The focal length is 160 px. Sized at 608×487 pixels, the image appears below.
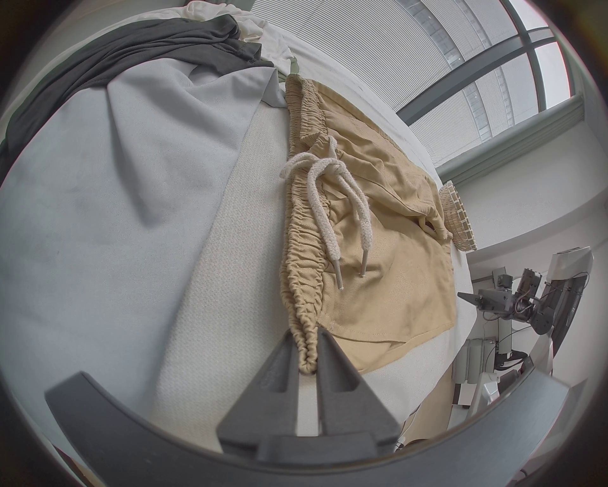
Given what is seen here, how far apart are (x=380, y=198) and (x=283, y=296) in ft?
0.479

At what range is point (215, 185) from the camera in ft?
0.312

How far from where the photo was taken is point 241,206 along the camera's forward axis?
10.8 cm

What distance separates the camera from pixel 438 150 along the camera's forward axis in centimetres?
115.6

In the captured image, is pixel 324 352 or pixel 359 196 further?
pixel 359 196

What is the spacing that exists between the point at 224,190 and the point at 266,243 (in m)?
0.048

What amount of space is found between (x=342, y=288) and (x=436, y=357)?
30.0 cm

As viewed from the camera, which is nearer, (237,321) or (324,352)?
(324,352)

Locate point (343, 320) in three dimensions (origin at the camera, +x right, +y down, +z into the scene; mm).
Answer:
(28, 53, 106)

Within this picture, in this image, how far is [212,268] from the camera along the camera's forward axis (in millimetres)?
87

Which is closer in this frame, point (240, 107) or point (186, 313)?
point (186, 313)

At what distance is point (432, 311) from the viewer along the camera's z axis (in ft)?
0.734

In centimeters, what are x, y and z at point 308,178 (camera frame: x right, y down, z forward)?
(0.4, -4.6, 11.0)

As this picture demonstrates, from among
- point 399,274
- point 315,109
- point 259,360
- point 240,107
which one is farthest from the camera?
point 399,274

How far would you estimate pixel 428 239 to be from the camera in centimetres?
26.4

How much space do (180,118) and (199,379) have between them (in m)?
0.162

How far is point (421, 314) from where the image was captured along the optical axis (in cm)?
19.4

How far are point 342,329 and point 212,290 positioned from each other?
88mm

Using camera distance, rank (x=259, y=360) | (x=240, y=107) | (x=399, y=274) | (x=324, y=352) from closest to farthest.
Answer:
1. (x=324, y=352)
2. (x=259, y=360)
3. (x=240, y=107)
4. (x=399, y=274)

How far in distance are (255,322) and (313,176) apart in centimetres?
10.4

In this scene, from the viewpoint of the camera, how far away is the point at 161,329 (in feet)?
0.184

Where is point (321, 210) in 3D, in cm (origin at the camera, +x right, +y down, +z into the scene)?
(1.2, -2.1, 10.5)

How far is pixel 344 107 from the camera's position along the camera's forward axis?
23.7cm
